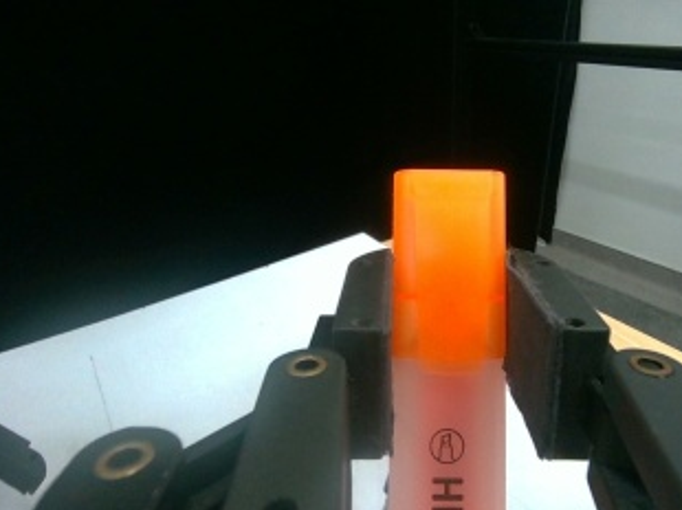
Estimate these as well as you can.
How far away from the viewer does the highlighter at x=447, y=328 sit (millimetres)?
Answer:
approximately 97 millimetres
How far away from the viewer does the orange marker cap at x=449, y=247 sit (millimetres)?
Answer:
approximately 98 millimetres
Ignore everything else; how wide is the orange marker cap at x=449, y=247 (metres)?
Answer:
approximately 0.023 metres
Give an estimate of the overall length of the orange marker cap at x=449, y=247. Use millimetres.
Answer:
approximately 41 millimetres
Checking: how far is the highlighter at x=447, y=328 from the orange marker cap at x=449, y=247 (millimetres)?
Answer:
approximately 16 millimetres
